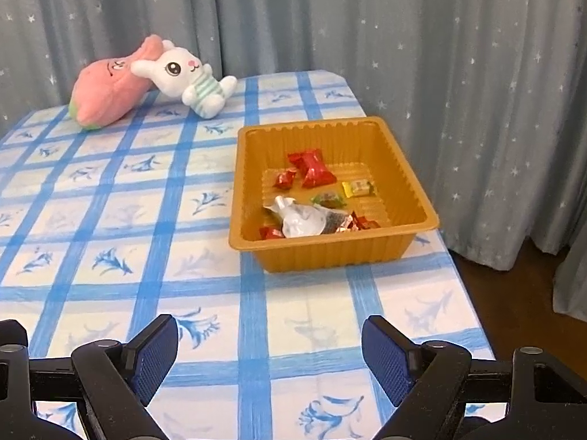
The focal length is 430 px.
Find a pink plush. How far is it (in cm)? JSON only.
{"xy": [106, 91], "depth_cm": 76.5}
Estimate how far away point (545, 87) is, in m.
0.996
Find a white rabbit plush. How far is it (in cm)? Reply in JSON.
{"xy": [179, 75], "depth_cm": 74.8}
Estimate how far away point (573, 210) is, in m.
1.276
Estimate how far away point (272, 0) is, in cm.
90.3
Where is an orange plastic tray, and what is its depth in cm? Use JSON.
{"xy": [358, 148], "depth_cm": 63.0}
